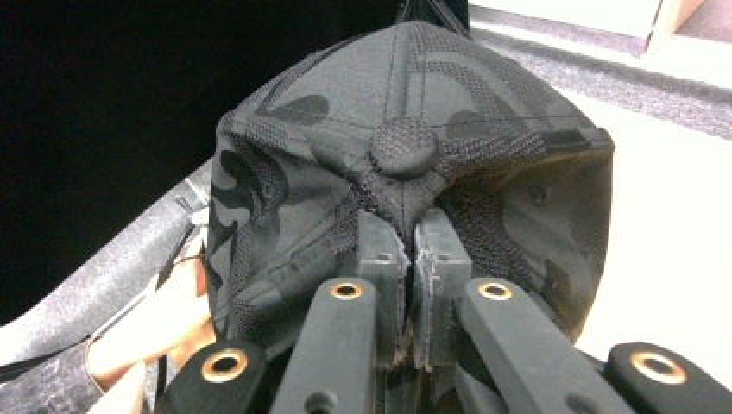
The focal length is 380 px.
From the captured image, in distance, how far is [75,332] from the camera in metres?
1.332

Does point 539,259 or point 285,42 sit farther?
point 285,42

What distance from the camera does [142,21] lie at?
3.474ft

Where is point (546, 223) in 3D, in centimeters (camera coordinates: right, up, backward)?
(6.0, -0.5, -12.4)

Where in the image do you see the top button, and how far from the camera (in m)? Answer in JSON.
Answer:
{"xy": [403, 147], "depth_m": 0.093}

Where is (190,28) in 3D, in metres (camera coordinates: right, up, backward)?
(-0.539, 0.559, -1.154)

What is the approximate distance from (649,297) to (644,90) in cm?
118.8

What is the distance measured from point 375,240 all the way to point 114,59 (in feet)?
4.216

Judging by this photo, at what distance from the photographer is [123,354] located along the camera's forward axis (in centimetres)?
34.9

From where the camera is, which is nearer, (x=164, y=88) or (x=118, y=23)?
(x=118, y=23)

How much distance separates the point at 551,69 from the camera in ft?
4.618

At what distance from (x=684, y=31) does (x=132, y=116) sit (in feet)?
6.154

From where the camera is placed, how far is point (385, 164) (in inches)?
3.60

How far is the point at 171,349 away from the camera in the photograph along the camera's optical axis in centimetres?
35.3

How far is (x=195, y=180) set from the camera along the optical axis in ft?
4.902

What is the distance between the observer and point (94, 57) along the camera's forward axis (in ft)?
3.373

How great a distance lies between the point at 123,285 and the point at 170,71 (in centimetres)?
80.6

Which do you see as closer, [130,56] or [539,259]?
[539,259]
